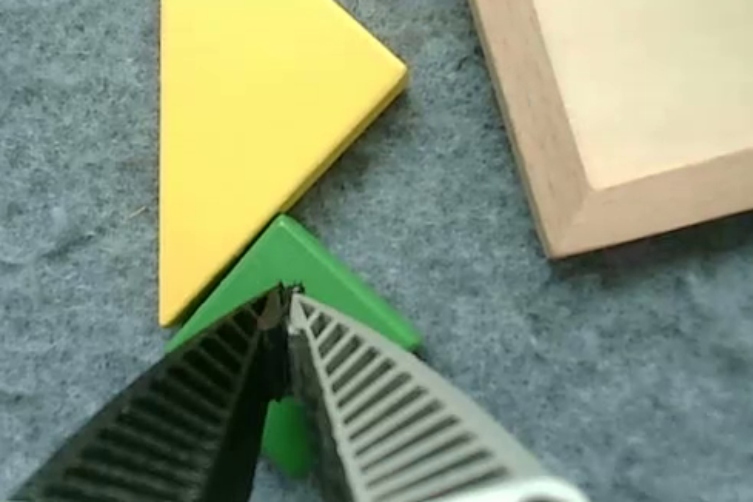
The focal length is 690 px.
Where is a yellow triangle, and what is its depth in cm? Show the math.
Position in the image: (273, 77)
Edges: (160, 89), (398, 90)
Apparent size = √((398 − 160)² + (90 − 89)²) = 238 px
True size ≈ 4.8 cm
Depth = focal length × true size ÷ apparent size = 690 × 4.8 ÷ 238 = 13.9 cm
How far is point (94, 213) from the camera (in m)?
0.15
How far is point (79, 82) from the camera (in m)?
0.15
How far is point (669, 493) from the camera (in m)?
0.13
